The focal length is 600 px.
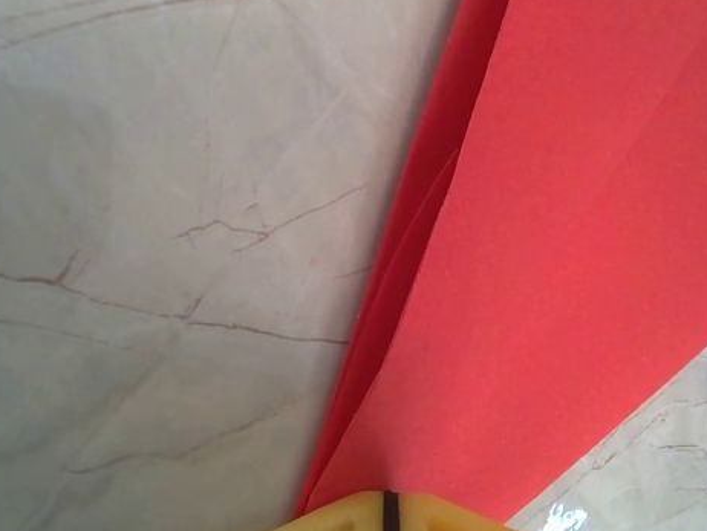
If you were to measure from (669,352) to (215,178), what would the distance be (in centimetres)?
10.7

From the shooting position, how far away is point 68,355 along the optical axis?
0.224 feet

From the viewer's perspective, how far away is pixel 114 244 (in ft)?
0.229

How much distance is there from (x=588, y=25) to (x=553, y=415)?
0.070m

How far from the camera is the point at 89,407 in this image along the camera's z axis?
0.070 meters

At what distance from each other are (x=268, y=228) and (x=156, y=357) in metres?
0.021

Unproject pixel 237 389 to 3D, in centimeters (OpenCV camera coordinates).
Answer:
(-1.5, 1.6, 7.9)

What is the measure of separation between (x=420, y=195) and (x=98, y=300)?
0.151 feet

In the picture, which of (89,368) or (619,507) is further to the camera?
(619,507)

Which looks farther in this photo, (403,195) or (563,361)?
(563,361)

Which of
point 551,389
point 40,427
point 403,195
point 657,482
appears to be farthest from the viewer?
point 657,482

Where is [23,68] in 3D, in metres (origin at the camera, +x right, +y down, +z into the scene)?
(-0.033, -0.020, 0.064)

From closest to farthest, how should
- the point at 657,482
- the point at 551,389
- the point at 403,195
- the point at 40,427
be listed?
1. the point at 40,427
2. the point at 403,195
3. the point at 551,389
4. the point at 657,482

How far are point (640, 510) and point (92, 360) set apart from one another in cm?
12.4

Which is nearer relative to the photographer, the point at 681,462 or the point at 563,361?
the point at 563,361

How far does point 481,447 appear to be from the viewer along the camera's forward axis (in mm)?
102

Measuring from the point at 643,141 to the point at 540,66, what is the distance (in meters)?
0.032

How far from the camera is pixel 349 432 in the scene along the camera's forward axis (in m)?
0.088

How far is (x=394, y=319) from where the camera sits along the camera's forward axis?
9.0cm

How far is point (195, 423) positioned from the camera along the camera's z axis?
0.076 m

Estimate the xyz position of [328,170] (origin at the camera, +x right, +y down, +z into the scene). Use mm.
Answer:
(-3, -13, 82)

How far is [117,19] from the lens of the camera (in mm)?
68

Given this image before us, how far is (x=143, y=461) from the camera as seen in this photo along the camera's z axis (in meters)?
0.074
